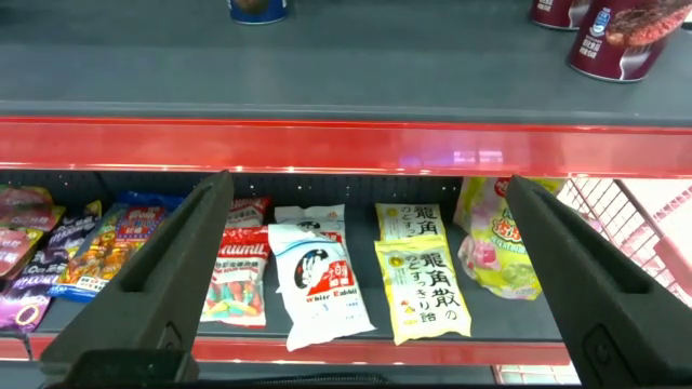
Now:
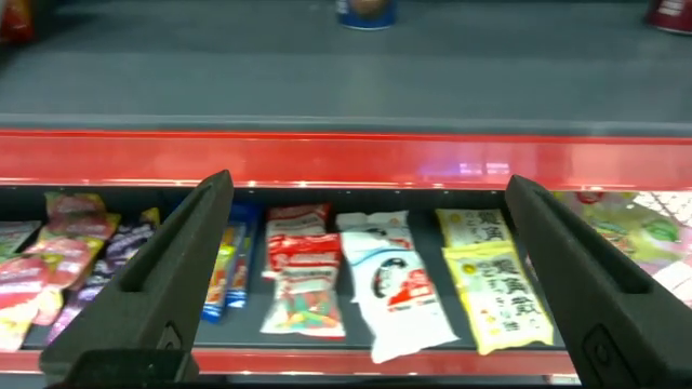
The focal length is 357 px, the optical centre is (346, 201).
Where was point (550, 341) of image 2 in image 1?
[468, 333]
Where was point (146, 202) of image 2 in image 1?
[90, 195]
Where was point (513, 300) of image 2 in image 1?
[434, 292]
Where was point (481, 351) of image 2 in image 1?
[396, 341]
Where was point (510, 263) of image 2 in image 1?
[439, 256]
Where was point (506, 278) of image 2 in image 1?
[431, 270]
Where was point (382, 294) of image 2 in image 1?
[303, 284]
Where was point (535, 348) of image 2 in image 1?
[453, 339]
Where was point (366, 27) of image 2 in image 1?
[253, 22]
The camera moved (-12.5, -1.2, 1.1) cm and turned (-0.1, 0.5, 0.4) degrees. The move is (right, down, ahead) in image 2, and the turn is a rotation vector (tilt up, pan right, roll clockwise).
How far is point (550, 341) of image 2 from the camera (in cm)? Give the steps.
Same point in image 1: (468, 333)
Lens distortion: small
Corrected for the turn = (468, 333) rotated by (0.1, -0.5, -0.4) degrees = (465, 331)
Shift in x = 465 - 550 = -85 px
Pixels from centre = 465 - 346 = 119 px
Depth = (focal length · move right - pixels from centre · move ahead) / shift = (357 · (-12.5) - 119 · 1.1) / (-85) = (-4462.5 - 130.9) / (-85) = -4593.4 / (-85) = 54.0 cm
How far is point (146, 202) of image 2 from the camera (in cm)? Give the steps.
Same point in image 1: (90, 195)
Lens distortion: small
Corrected for the turn = (90, 195) rotated by (0.1, -0.5, -0.4) degrees = (85, 196)
Shift in x = 85 - 146 = -61 px
Pixels from centre = 85 - 346 = -261 px
Depth = (focal length · move right - pixels from centre · move ahead) / shift = (357 · (-12.5) - (-261) · 1.1) / (-61) = (-4462.5 - (-287.1)) / (-61) = -4175.4 / (-61) = 68.4 cm
